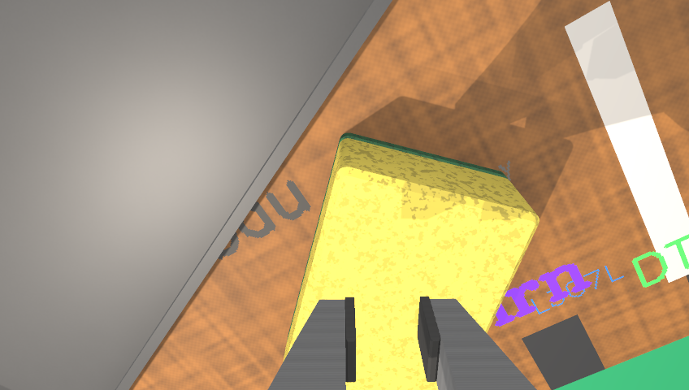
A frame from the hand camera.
Which way must you shift to be aligned with the sponge: left or right? Answer: Right, judging by the image.
Which way must you shift to be aligned with point (x=466, y=249): left or right? Answer: Right, judging by the image.
Which way must you shift to be aligned with point (x=421, y=234): left or right? Answer: Right, judging by the image.
Which way must you shift to be aligned with point (x=171, y=317): left or right? Answer: Left, judging by the image.
Robot self-check: advance 0.8 inches in gripper direction; still short of point (x=421, y=234)? Answer: yes
The sponge: how far in front of the fingers, along the direction the hand points? Answer: Around 1.5 inches to go.
Am I supposed to move up or down in my camera frame to point at point (x=171, y=317)? Answer: The answer is down.
